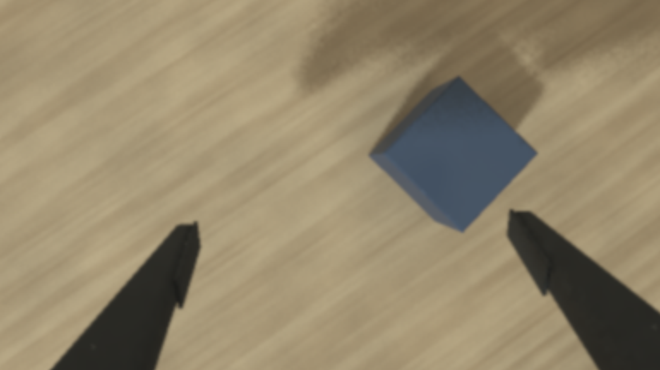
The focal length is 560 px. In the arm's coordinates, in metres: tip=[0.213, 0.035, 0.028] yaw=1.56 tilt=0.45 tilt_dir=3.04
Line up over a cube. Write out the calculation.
Cube: pixel (453, 155)
Spot straight below the gripper: (332, 206)
Offset right in the picture ≈ 0.041 m
Offset up in the picture ≈ 0.019 m
Picture right, in the arm's axes = (cos(yaw), sin(yaw)) = (cos(1.56), sin(1.56)) = (0.011, 1.000)
Picture up, in the arm's axes = (-sin(yaw), cos(yaw)) = (-1.000, 0.011)
Move = offset right · picture right + offset up · picture up = 0.041 · (0.011, 1.000) + 0.019 · (-1.000, 0.011) = (-0.019, 0.041) m
New position = tip + move = (0.213, 0.035) + (-0.019, 0.041) = (0.194, 0.076) m
Distance to move = √((-0.019)² + 0.041²) = 0.045 m
Already lined up (within 0.02 m)? 0.045 ≥ 0.02, so no
